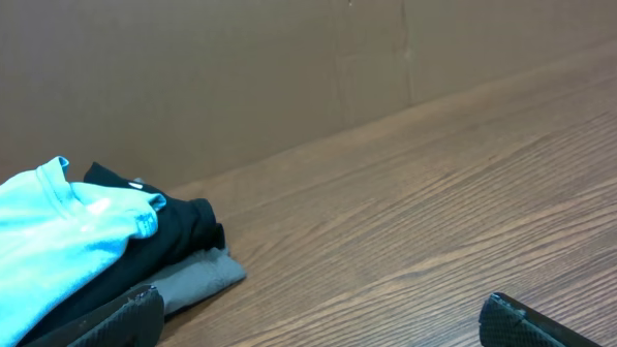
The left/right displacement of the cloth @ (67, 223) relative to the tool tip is two hundred thirty-six millimetres left.
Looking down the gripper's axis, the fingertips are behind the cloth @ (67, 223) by one hundred eighty-eight millimetres.
